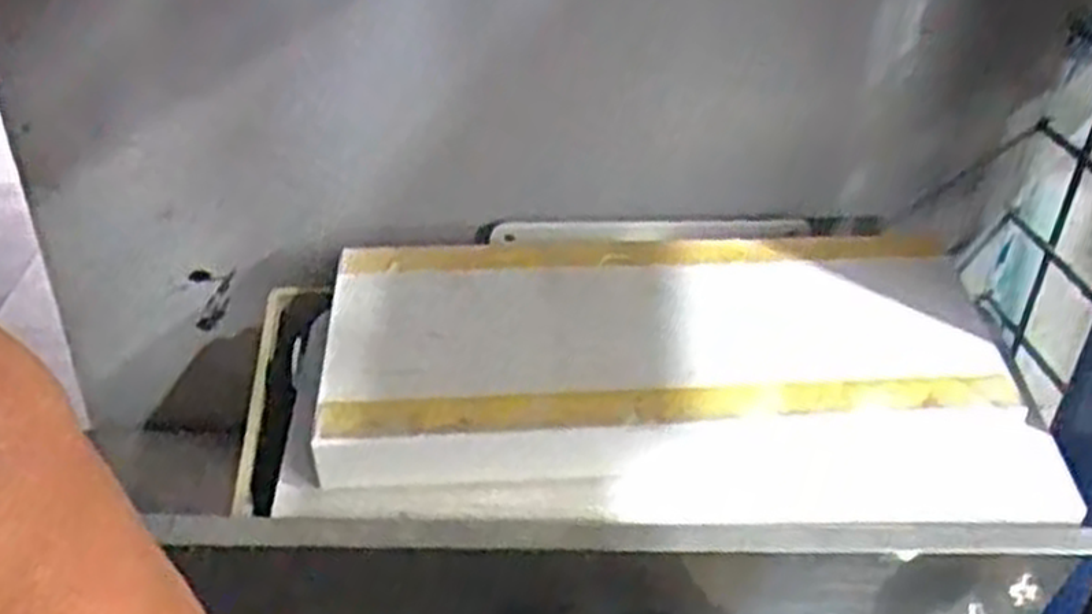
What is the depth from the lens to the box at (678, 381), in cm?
49.5
